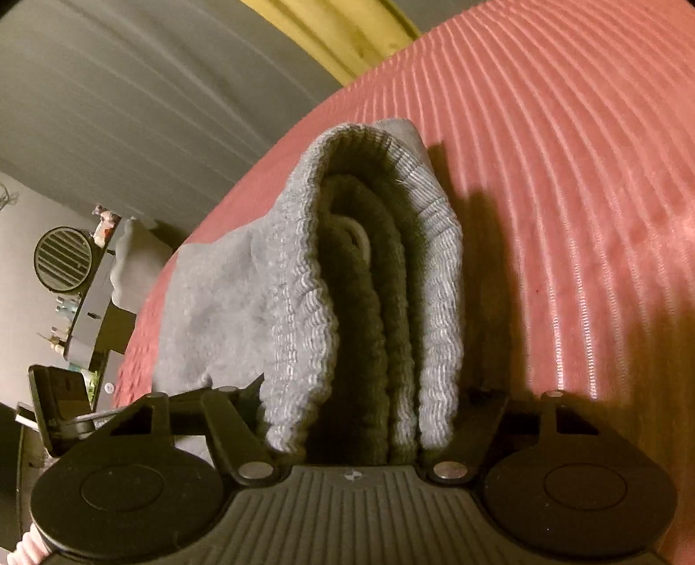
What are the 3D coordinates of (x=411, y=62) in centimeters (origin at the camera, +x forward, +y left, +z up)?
(31.7, -7.2, 25.8)

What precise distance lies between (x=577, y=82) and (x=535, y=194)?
0.317 feet

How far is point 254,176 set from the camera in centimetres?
54.2

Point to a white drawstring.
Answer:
(359, 237)

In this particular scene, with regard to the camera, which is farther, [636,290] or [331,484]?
[636,290]

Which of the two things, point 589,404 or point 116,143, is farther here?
point 116,143

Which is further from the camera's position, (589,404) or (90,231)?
(90,231)

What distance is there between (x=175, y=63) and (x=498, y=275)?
1.35 m

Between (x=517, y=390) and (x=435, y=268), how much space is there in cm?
5.8

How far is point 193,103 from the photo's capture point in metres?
1.07

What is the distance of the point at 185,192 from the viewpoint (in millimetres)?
1515

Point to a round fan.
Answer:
[63, 258]

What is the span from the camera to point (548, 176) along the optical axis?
0.14m

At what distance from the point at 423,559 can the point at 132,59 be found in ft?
4.99

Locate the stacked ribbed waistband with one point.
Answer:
(371, 284)

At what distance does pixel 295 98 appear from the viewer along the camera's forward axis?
107.7 centimetres

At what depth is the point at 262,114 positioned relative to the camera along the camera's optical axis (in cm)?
112.7

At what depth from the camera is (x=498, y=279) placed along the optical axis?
136mm

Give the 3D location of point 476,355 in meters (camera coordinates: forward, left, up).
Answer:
(0.129, -0.054, -0.030)

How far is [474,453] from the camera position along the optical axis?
5.9cm
